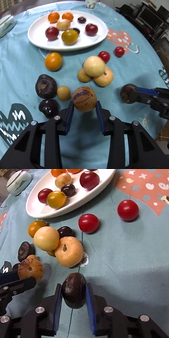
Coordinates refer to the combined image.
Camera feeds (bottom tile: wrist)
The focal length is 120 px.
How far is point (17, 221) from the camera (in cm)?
34.9
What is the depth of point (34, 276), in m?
0.171
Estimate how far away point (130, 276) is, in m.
0.136
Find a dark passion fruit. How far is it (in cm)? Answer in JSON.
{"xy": [73, 293], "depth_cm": 11.1}
